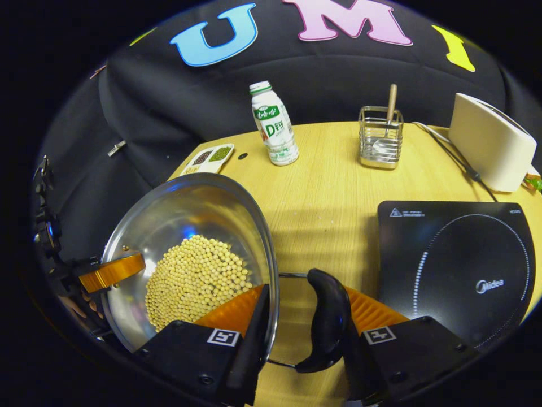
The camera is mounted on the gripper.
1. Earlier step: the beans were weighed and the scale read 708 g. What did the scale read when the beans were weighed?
708 g
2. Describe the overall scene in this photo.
A gripper reaches over a light wooden table, with a metal bowl of pale yellow beans on the left and a black cooktop on the right. Behind them are a white bottle with a green label, a wire basket holding a utensil and a cream-coloured appliance. A dark cloth with colourful letters hangs at the back.
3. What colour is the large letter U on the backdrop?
The letter U is light blue.
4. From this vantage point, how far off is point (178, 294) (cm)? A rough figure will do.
17 cm
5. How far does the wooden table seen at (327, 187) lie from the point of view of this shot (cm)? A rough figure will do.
30 cm
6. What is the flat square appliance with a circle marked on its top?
It is a Midea induction cooktop.
